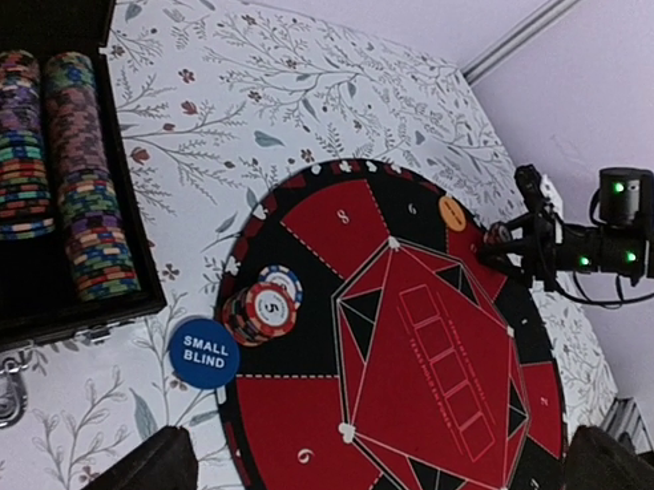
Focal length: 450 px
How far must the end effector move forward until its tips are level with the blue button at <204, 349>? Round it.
15 cm

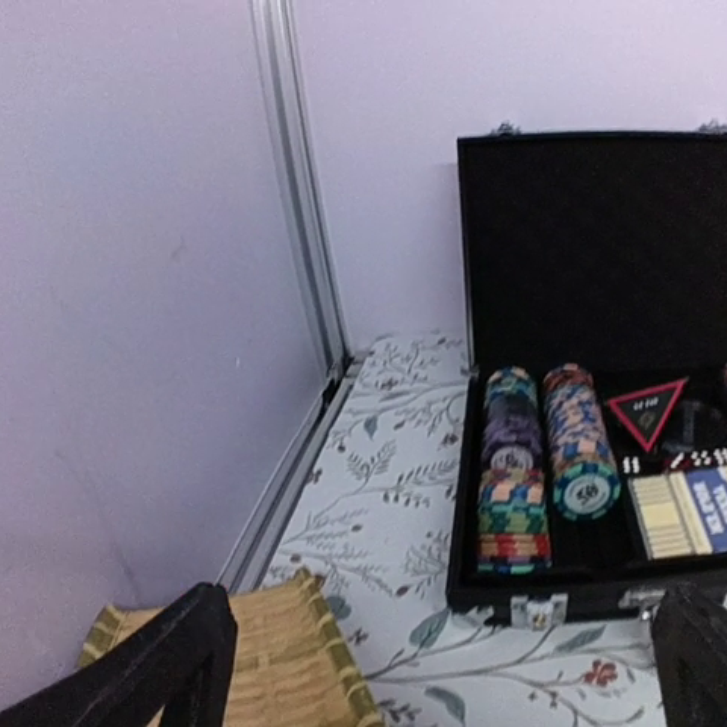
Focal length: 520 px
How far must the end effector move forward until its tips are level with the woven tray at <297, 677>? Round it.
5 cm

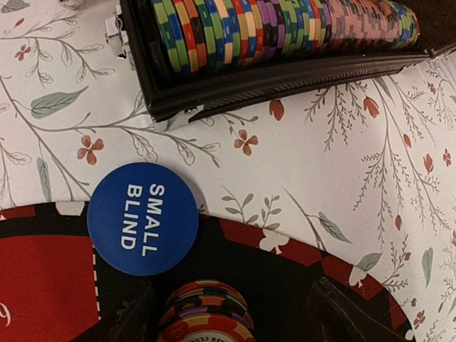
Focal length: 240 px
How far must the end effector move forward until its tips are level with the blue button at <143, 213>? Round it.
2 cm

